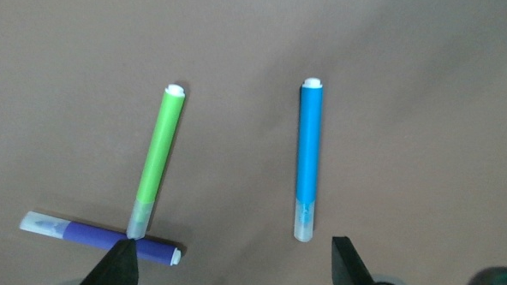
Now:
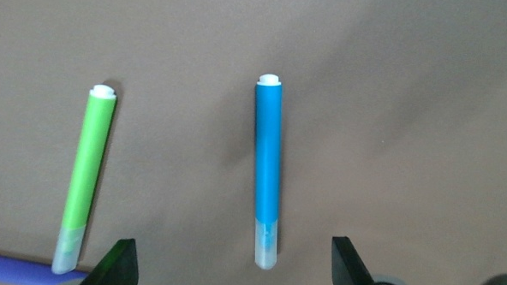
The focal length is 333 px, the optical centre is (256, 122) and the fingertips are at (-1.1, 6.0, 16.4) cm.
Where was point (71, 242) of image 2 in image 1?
[143, 214]
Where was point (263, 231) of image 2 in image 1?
[303, 209]
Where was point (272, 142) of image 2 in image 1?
[313, 135]
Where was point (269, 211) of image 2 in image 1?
[308, 193]
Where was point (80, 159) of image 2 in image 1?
[153, 146]
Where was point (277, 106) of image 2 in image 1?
[318, 106]
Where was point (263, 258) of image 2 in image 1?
[301, 233]
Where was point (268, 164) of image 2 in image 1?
[309, 153]
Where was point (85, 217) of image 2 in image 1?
[154, 194]
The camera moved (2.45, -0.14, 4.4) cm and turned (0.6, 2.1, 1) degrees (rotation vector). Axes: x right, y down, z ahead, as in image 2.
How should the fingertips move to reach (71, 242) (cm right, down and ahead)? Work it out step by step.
Match in image 1: (143, 214)
Lens distortion: small
With the camera's turn undone = (143, 214) rotated by (-0.6, -2.1, -1) degrees = (131, 221)
Disparity in x = 131 - 71 = 60 px
Pixels from centre = 131 - 256 = -125 px
Depth = (focal length * move right - pixels from centre * move ahead) / disparity = (333 * 2.45 - (-125) * 4.4) / 60 = (815.85 - (-550)) / 60 = 1365.85 / 60 = 22.8 cm
Right of the camera ≈ -12.8 cm
Down from the camera ≈ 8.3 cm
From the fingertips = (right, down, depth) - fingertips = (-12.8, 8.3, 22.8) - (-1.1, 6.0, 16.4) = (-11.7, 2.3, 6.4) cm
Between the fingers? no
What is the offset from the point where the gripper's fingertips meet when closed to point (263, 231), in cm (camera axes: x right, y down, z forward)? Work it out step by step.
Match in image 1: (303, 209)
Lens distortion: small
With the camera's turn undone = (303, 209) rotated by (-0.6, -2.1, -1) degrees = (292, 212)
Disparity in x = 292 - 263 = 29 px
Pixels from centre = 292 - 256 = 36 px
Depth = (focal length * move right - pixels from centre * move ahead) / disparity = (333 * 2.45 - 36 * 4.4) / 29 = (815.85 - 158.4) / 29 = 657.45 / 29 = 22.7 cm
Right of the camera = (x - centre x) * depth / focal length = (263 - 256) * 22.7 / 333 = 0.5 cm
Down from the camera = (y - centre y) * depth / focal length = (231 - 122) * 22.7 / 333 = 7.4 cm
From the fingertips = (right, down, depth) - fingertips = (0.5, 7.4, 22.7) - (-1.1, 6.0, 16.4) = (1.6, 1.4, 6.3) cm
Between the fingers? no
